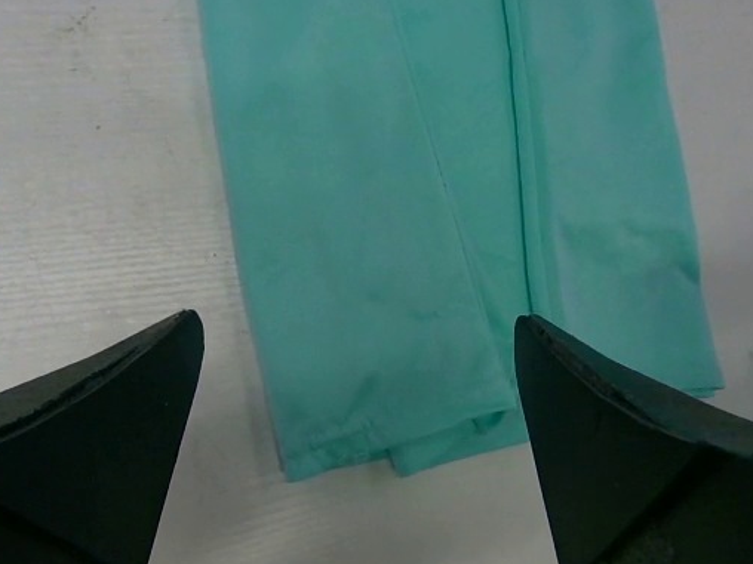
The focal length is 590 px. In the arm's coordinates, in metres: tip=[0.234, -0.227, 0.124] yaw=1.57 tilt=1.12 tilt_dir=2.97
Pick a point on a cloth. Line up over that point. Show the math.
Cloth: pixel (436, 80)
Where the gripper would land: (293, 346)
Offset right in the picture ≈ 0.066 m
Offset up in the picture ≈ 0.133 m
Picture right, in the arm's axes = (cos(yaw), sin(yaw)) = (cos(1.57), sin(1.57)) = (0.001, 1.000)
Picture up, in the arm's axes = (-sin(yaw), cos(yaw)) = (-1.000, 0.001)
Move = offset right × picture right + offset up × picture up = 0.066 × (0.001, 1.000) + 0.133 × (-1.000, 0.001) = (-0.133, 0.066) m
New position = tip + move = (0.234, -0.227) + (-0.133, 0.066) = (0.101, -0.161) m
Distance to move = √((-0.133)² + 0.066²) = 0.148 m
Lined up to begin with (within 0.02 m)? 0.148 ≥ 0.02, so no
